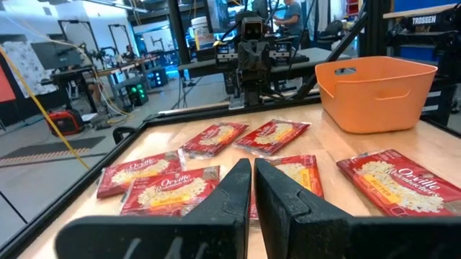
Assuming x increases rightward, does the red packet at (160,164) have a smaller x-coordinate than the image's centre pixel? -> yes
If the right side of the image is trimmed away right up to the gripper, is the red packet at (160,164) removed? -> no
